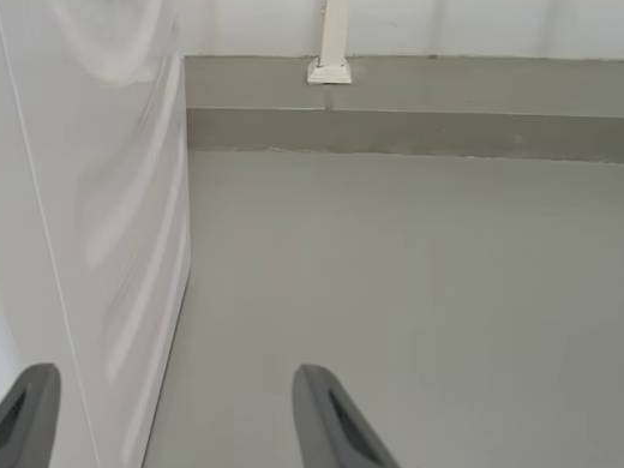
Operator: Estimate the true distance between the spot at pixel 394,264 and the low kerb at 414,112. A rough figure will do. Don't use digits.
Robot: twenty-eight centimetres
Operator: How far is the spot at pixel 510,251 from where the picture was taken? A rough figure will do. Don't use digits.
Robot: seventy-six centimetres
Operator: Between the spot at pixel 57,219 and the spot at pixel 126,207, what's the distance? A rough figure will do. Don't use digits.
Robot: twelve centimetres
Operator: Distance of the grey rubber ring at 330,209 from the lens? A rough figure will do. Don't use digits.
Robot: grey rubber ring not visible
